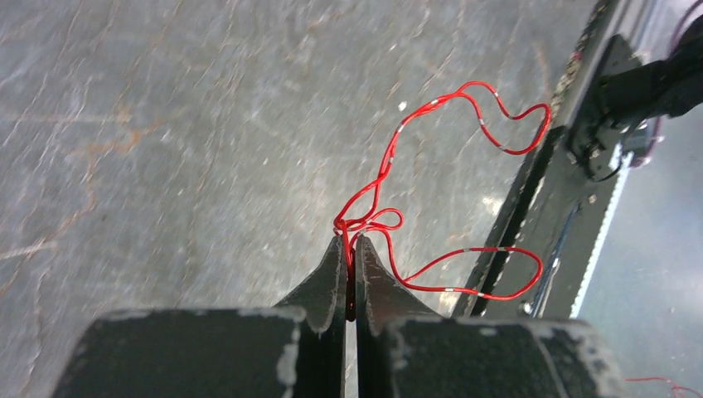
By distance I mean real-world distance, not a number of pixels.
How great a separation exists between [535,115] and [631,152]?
0.187 meters

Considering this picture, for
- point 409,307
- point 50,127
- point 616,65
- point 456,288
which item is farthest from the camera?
point 616,65

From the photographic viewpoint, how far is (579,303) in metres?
0.408

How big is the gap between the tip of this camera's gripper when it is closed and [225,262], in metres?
0.142

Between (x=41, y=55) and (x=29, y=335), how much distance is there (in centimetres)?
16.8

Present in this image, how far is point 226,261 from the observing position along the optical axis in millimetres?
255

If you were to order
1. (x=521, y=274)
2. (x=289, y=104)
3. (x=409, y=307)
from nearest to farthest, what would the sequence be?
1. (x=409, y=307)
2. (x=289, y=104)
3. (x=521, y=274)

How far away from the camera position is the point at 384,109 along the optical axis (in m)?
0.319

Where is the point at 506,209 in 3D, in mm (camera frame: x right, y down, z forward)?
(158, 11, 376)

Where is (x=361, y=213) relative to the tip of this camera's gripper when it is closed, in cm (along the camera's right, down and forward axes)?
(0.6, -0.7, 15.5)

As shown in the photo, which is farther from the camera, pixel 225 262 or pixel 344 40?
pixel 344 40

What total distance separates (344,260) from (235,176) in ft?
0.571

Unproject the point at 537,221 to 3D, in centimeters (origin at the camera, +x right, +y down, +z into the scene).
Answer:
(19.9, 2.5, 39.2)

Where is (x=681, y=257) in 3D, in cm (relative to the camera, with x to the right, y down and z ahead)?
(46.6, 8.4, 50.8)

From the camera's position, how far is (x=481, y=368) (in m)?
0.030

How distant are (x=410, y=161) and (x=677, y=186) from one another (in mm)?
463

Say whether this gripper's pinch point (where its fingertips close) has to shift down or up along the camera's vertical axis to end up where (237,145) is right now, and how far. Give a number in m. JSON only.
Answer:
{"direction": "up", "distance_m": 0.059}

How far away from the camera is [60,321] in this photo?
0.213m

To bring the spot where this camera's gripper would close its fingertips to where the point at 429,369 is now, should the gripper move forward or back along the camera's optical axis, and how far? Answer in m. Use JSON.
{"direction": "back", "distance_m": 0.119}

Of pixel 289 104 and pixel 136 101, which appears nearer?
pixel 136 101

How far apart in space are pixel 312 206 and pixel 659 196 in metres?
0.506

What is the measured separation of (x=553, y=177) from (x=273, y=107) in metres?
0.322

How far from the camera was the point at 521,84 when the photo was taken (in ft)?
1.304

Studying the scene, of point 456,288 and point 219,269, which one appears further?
point 456,288

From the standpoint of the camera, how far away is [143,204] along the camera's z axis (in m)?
0.235

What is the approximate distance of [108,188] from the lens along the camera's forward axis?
0.745 feet

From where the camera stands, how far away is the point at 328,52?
299 mm
